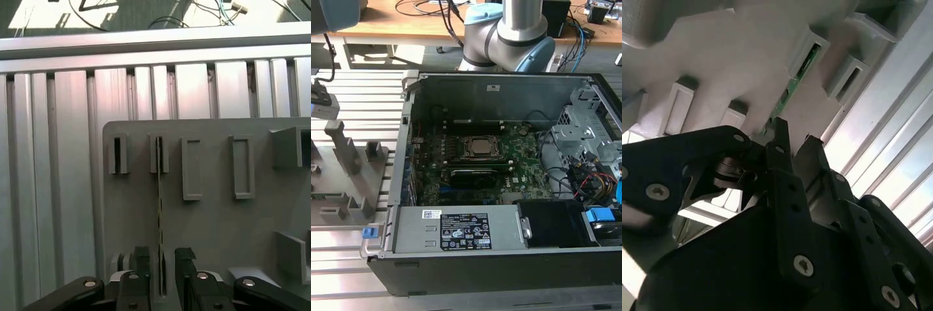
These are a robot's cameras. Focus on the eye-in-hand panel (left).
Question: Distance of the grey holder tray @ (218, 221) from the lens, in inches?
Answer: The camera is 9.5 in from the grey holder tray @ (218, 221).

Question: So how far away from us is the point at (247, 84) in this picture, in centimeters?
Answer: The depth is 26.1 cm.

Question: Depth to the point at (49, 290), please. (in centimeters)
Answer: Approximately 23.9 cm.

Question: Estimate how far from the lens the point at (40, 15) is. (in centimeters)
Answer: 110.0 cm, roughly.

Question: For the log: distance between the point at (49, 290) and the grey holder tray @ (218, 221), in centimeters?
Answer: The distance is about 17.5 cm.

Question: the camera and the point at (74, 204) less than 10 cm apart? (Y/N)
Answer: N

